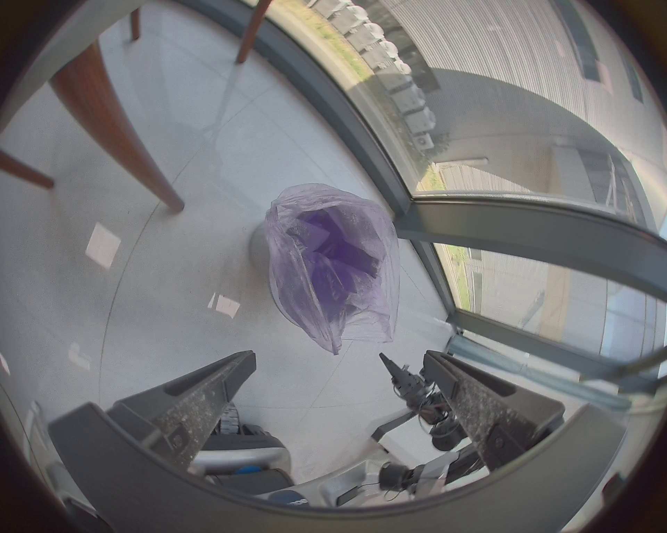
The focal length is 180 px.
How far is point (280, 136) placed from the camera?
15.61 inches

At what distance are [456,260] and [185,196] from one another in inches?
48.30

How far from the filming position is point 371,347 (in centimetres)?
83.9

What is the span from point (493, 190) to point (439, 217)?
20.4cm

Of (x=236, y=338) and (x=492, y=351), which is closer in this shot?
(x=236, y=338)

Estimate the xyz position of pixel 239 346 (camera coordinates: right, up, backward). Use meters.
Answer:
(-0.263, -0.220, -0.443)

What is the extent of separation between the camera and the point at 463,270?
0.990m

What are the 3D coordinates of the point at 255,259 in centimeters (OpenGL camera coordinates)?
(-19.7, 1.9, -43.2)

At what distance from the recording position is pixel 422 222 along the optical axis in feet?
2.005

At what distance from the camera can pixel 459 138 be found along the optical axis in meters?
0.370

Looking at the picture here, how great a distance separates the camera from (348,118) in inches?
17.41

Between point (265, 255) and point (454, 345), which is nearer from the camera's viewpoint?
point (265, 255)

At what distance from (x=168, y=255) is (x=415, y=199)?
32.37 inches

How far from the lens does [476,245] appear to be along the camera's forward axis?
468 millimetres

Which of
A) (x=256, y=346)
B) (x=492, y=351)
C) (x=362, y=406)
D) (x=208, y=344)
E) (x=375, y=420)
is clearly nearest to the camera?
(x=208, y=344)

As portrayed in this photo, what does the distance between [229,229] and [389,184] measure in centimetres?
54.5

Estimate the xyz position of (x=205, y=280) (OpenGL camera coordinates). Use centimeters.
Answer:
(-29.9, -3.2, -36.4)

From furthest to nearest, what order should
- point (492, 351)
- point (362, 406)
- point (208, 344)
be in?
1. point (492, 351)
2. point (362, 406)
3. point (208, 344)

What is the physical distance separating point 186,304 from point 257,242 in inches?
9.04

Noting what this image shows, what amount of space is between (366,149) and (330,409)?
3.715ft

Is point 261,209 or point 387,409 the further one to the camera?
point 387,409

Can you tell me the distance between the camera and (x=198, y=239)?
0.340 meters

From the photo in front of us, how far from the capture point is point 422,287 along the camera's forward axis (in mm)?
1056
